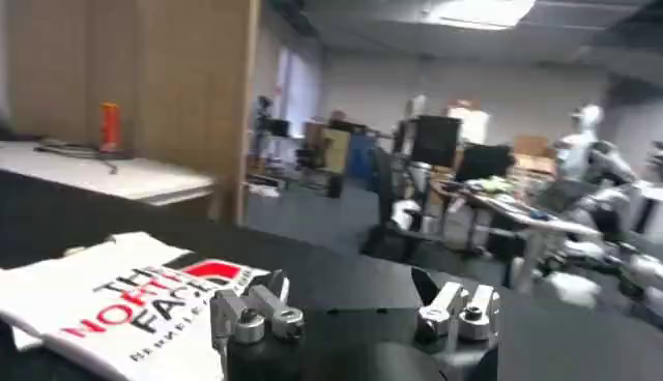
1. How far does the camera sit from the point at <168, 254>? Answer in centimetres. Return JSON.
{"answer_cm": 54}
2. How far does the camera sit from the point at <241, 55>? Answer in centimetres. Return JSON.
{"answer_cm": 153}
3. How far does the camera sit from the point at <228, 182>? Answer in centimetres. Return JSON.
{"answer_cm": 138}
4. How far does the camera sit from the point at <17, 222>? Answer in centimetres. Return JSON.
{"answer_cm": 60}
5. How far does the camera sit from the point at <157, 201>? Answer in centimetres. Return JSON.
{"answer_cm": 99}
6. How far does the camera sit from the point at <189, 69>? Answer in centimetres. Return JSON.
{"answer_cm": 157}
7. Report the depth value at the point at <536, 103>. Answer in centimetres. Return JSON.
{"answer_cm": 661}
8. How far apart are the point at <168, 254> and the point at <536, 103> in real space, point to point? Answer in centimetres. Return JSON.
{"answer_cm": 766}
